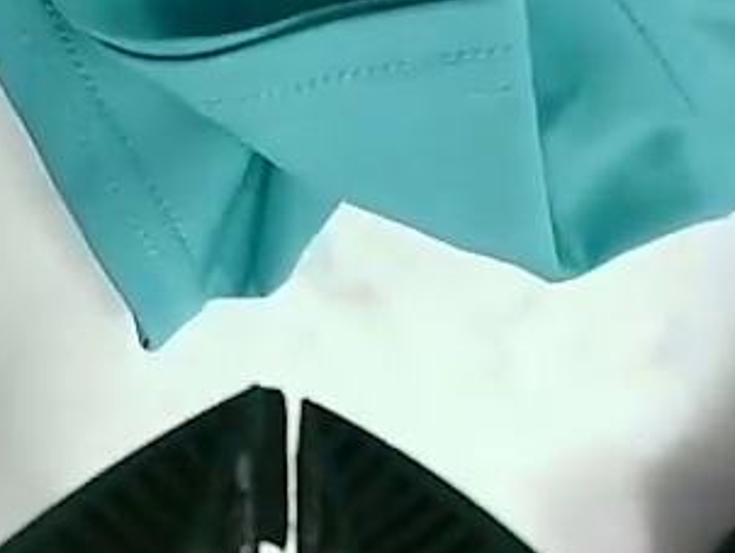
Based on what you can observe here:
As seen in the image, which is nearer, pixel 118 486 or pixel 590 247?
pixel 118 486

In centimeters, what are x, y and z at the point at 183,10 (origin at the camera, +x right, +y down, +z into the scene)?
(-3.2, -4.6, 19.1)

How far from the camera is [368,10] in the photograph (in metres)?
0.182

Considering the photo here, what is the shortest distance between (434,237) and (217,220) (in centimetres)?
4.2

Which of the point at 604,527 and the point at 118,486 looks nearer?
the point at 118,486

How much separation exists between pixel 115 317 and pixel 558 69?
4.06 inches

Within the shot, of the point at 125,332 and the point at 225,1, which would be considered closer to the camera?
the point at 225,1

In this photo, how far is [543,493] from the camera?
0.815 feet

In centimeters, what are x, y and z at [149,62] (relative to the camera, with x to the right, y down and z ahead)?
(-3.7, -3.7, 18.7)

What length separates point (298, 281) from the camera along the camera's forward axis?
0.738 ft

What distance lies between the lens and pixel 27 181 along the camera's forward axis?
215mm

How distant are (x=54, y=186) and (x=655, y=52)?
11.3cm

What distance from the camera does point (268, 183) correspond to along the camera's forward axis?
212 millimetres

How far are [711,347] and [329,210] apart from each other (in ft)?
0.284

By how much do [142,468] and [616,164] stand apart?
118 millimetres

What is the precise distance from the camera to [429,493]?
11.5 centimetres

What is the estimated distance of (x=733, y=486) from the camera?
24.8 centimetres

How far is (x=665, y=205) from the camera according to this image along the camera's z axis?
0.207 m

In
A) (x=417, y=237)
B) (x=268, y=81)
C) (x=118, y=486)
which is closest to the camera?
(x=118, y=486)

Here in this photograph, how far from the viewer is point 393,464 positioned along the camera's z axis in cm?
12.1

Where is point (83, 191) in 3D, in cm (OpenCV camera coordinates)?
(-5.4, -1.6, 20.8)

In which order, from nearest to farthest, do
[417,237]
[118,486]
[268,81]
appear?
[118,486] → [268,81] → [417,237]
